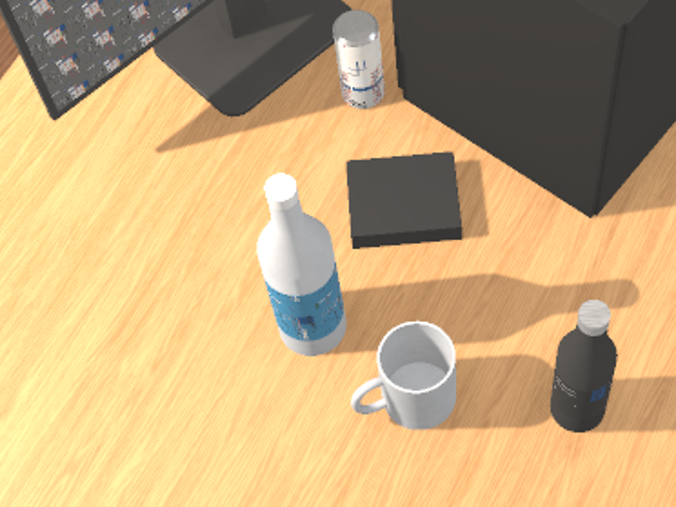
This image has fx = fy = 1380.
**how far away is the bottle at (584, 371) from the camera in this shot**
1.34 m

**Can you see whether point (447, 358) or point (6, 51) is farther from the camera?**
point (6, 51)

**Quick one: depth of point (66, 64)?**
1.53 m

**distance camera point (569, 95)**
1.42 m

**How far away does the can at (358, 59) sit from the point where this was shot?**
1.60 m

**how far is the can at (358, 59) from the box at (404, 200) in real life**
0.17 m

